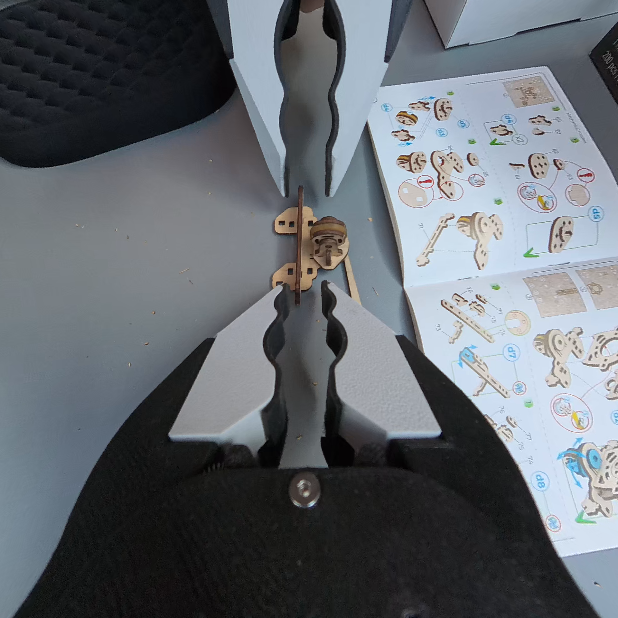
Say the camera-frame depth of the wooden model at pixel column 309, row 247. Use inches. 6.5
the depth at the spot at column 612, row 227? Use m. 0.162
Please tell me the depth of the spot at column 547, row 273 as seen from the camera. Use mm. 163
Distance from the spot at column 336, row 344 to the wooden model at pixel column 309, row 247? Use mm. 83
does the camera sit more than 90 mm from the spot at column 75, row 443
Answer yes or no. yes
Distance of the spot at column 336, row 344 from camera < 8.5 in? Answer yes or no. yes
